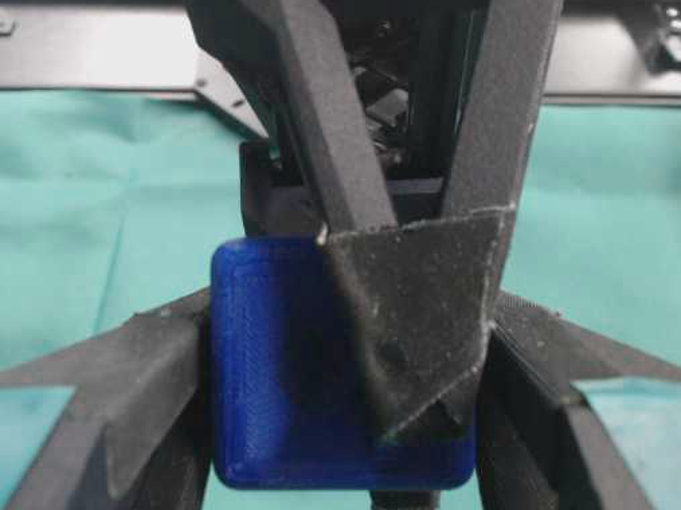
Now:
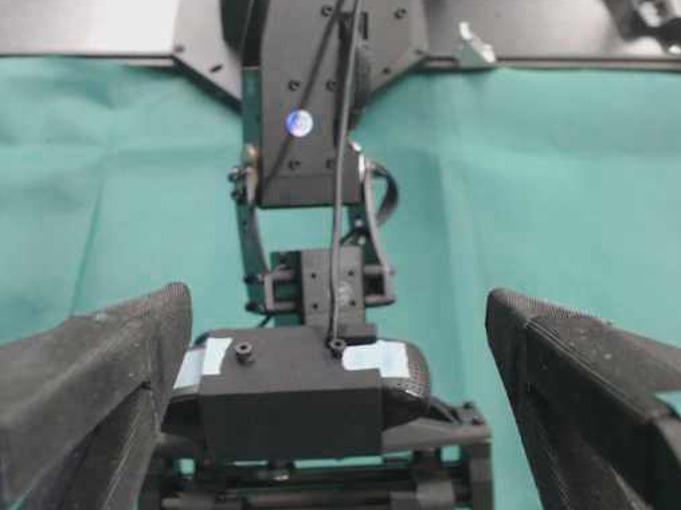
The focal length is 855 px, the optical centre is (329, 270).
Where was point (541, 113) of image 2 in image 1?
[567, 150]
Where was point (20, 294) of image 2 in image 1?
[39, 332]
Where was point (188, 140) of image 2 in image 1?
[209, 175]
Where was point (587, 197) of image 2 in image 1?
[614, 237]
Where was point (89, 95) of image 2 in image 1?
[110, 129]
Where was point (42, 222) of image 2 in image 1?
[61, 258]
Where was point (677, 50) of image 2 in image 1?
out of view
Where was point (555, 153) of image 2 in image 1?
[581, 191]
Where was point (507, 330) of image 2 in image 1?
on the gripper
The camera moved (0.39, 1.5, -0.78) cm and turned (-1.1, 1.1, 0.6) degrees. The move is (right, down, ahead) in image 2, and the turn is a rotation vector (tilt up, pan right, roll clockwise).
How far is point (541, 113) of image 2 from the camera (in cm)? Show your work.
Match in image 1: (567, 150)
Lens distortion: small
Corrected for the turn = (567, 150) rotated by (1.1, -1.1, -0.6) degrees = (549, 131)
Parallax in y = 131 - 113 = 18 px
Pixels from centre = 131 - 270 = -139 px
Depth = (focal length * move down - pixels from centre * move ahead) / parallax = (855 * 1.5 - (-139) * (-0.78)) / 18 = (1282.5 - 108.42) / 18 = 1174.08 / 18 = 65.2 cm
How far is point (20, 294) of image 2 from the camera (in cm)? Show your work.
Match in image 1: (39, 332)
Lens distortion: small
Corrected for the turn = (39, 332) rotated by (1.1, -1.1, -0.6) degrees = (22, 319)
Parallax in y = 319 - 294 = 25 px
Pixels from centre = 319 - 270 = 49 px
Depth = (focal length * move down - pixels from centre * move ahead) / parallax = (855 * 1.5 - 49 * (-0.78)) / 25 = (1282.5 - (-38.22)) / 25 = 1320.72 / 25 = 52.8 cm
